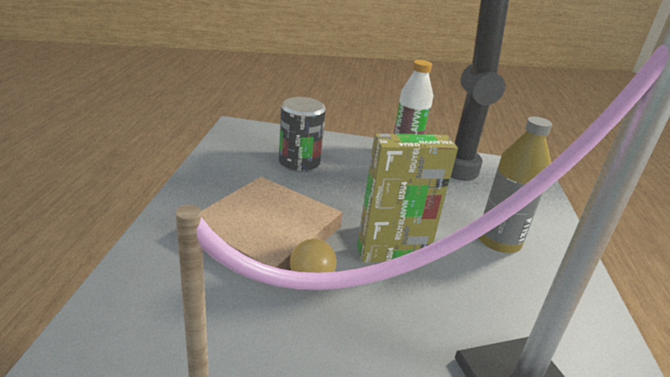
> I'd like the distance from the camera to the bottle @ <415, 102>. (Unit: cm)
85.0
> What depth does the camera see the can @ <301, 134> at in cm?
80.5
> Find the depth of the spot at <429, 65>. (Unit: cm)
83.3
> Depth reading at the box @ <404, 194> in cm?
60.8
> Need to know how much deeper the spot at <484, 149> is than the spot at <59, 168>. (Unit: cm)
62.0
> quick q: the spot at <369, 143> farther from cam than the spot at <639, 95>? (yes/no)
Yes
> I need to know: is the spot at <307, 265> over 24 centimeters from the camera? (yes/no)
Yes
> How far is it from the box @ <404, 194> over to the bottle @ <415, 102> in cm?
29.2
